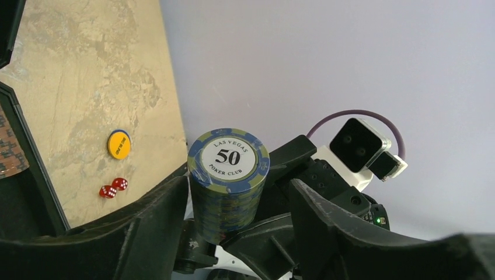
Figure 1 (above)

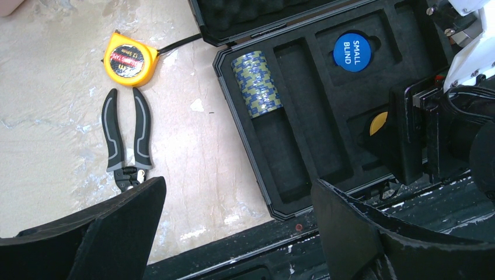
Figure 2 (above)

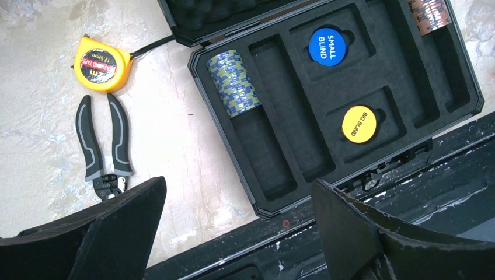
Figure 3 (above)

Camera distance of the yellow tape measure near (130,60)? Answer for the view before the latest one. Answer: About 11.9 inches from the camera.
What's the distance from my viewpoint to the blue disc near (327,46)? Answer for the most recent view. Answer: About 12.4 inches from the camera.
